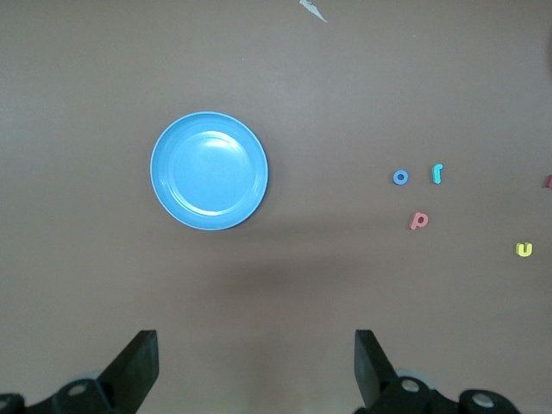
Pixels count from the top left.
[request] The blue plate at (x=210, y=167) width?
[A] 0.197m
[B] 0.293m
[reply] A
